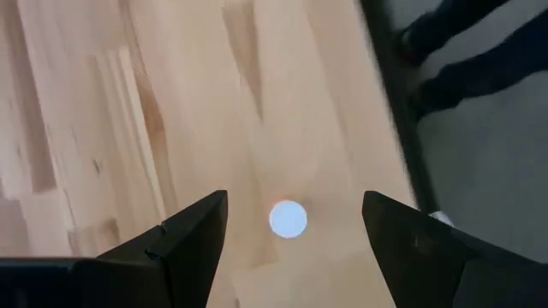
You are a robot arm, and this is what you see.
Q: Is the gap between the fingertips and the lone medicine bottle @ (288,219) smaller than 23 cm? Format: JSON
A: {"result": true}
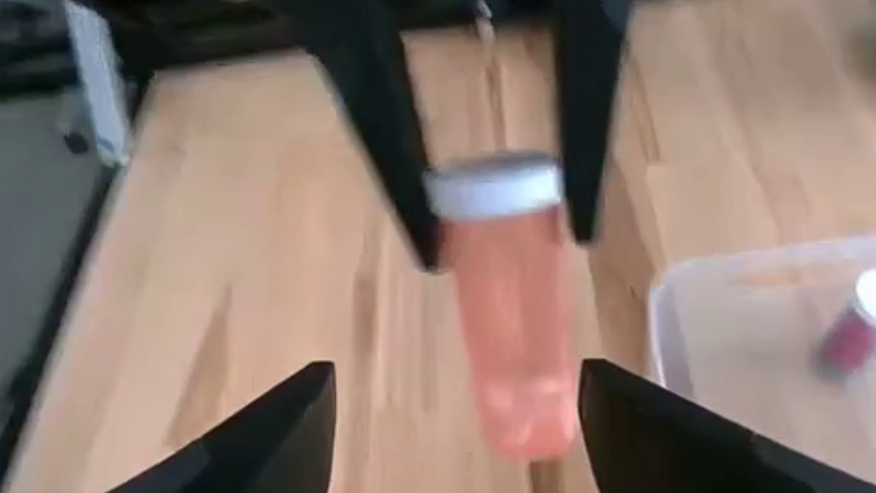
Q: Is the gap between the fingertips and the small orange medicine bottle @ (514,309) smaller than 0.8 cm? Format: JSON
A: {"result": false}
